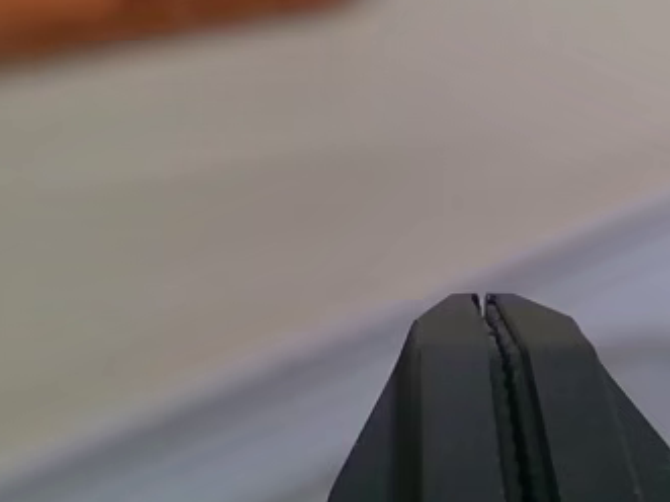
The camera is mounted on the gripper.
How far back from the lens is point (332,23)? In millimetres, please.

I'd estimate 161 millimetres.

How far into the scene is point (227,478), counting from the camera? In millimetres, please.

Somewhere near 113 millimetres.

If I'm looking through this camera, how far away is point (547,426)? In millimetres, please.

Point (547,426) sits about 66 millimetres away.

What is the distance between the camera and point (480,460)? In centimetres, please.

Around 6.4 centimetres.

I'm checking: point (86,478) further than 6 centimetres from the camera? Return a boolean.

True

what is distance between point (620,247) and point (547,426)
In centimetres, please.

roughly 8.4 centimetres

